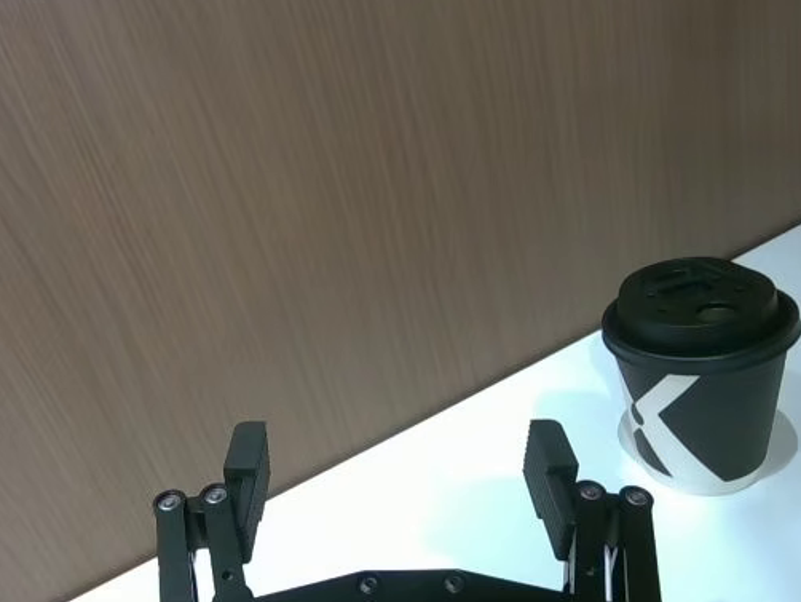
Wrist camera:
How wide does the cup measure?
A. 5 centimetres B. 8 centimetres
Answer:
B.
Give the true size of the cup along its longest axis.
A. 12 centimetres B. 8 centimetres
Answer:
A.
